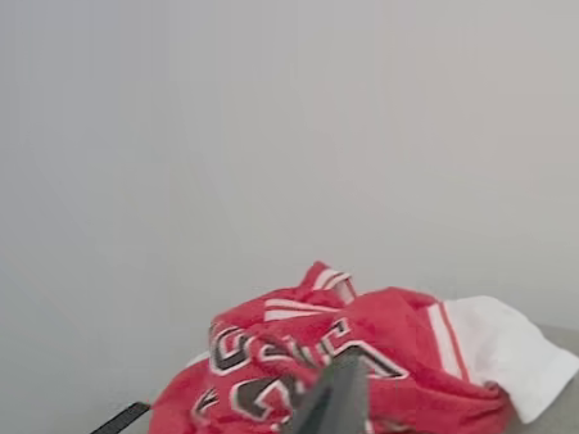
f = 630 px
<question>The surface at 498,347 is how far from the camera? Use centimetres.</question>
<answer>Roughly 35.5 centimetres from the viewpoint.</answer>
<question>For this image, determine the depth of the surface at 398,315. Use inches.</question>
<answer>Somewhere near 13.8 inches.</answer>
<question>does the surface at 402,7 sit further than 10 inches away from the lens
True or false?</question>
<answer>true</answer>
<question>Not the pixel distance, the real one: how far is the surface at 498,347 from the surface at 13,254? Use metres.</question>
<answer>That's roughly 0.723 metres.</answer>
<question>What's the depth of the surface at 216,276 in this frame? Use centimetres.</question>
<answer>85.3 centimetres, roughly.</answer>
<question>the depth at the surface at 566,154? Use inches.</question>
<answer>Its depth is about 23.2 inches.</answer>
